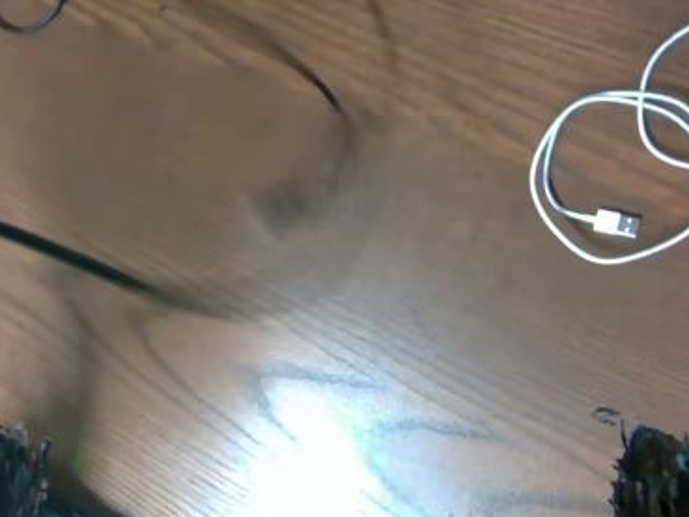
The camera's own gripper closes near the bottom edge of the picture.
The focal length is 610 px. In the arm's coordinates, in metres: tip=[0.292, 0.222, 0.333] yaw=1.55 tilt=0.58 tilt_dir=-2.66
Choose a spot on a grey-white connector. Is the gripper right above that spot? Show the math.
Grey-white connector: pixel (613, 223)
Spot straight below the gripper: (462, 356)
Gap right in the picture: about 0.096 m
Gap up in the picture: about 0.088 m
Picture right, in the arm's axes = (cos(yaw), sin(yaw)) = (cos(1.55), sin(1.55)) = (0.021, 1.000)
Picture up, in the arm's axes = (-sin(yaw), cos(yaw)) = (-1.000, 0.021)
Move = gap right * picture right + gap up * picture up = 0.096 * (0.021, 1.000) + 0.088 * (-1.000, 0.021) = (-0.086, 0.098) m
Target = tip + move = (0.292, 0.222) + (-0.086, 0.098) = (0.206, 0.320) m
Distance to move = sqrt((-0.086)^2 + 0.098^2) = 0.130 m
Lined up (within 0.02 m)? 0.130 >= 0.02, so no
